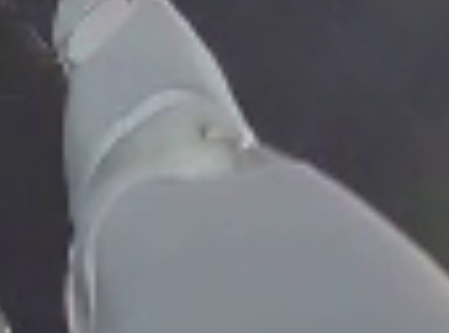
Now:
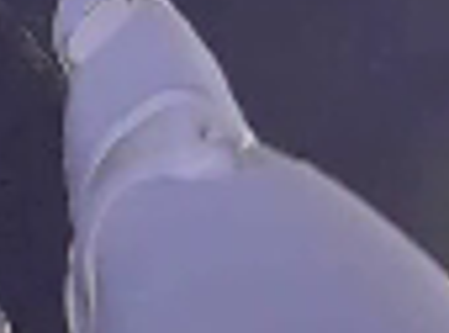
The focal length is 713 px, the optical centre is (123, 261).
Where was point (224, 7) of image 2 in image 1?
[228, 5]
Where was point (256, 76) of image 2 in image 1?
[259, 74]
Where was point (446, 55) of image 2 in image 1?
out of view
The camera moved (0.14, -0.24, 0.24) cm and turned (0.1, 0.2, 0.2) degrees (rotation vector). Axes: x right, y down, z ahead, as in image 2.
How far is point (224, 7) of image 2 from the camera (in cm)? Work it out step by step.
Match in image 1: (228, 5)
Lens distortion: too large to triangulate
Depth by eye ≈ 106.9 cm
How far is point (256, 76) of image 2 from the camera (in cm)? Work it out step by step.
Match in image 1: (259, 74)
Lens distortion: too large to triangulate
Depth by eye ≈ 111.3 cm
